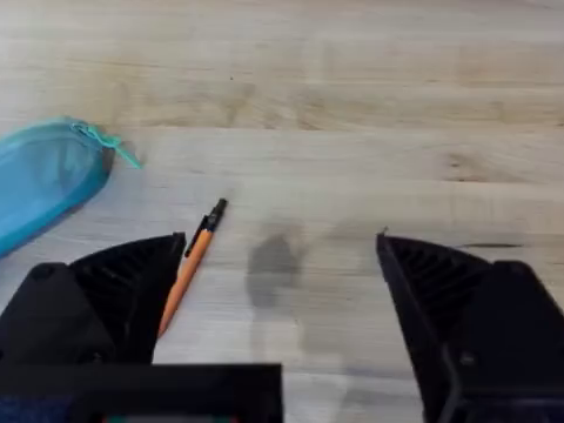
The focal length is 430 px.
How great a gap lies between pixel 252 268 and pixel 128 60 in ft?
0.807

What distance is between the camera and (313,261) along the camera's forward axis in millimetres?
400

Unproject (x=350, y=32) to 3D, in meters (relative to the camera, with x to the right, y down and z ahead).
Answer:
(0.067, -0.176, 0.421)

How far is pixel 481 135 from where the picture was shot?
401mm

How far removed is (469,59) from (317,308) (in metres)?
0.276

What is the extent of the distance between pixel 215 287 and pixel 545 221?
0.306m

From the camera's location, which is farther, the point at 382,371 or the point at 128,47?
the point at 128,47

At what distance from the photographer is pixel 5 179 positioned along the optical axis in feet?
1.143

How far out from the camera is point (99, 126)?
429 mm

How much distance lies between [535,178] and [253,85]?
27.7 centimetres

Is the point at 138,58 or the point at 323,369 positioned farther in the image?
the point at 138,58

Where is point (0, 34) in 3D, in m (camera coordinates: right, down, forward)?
(-0.298, -0.187, 0.448)

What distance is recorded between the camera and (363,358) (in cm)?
38.7

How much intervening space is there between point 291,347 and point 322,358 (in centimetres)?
2.9

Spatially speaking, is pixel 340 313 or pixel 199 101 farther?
pixel 199 101

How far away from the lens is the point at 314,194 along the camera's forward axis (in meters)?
0.406

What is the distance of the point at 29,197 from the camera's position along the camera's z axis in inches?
14.70

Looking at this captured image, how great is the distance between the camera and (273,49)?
1.393 feet

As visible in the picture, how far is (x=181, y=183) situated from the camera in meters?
0.416

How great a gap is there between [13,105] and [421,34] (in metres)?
0.417

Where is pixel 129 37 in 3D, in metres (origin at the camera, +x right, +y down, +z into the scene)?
(-0.156, -0.179, 0.437)
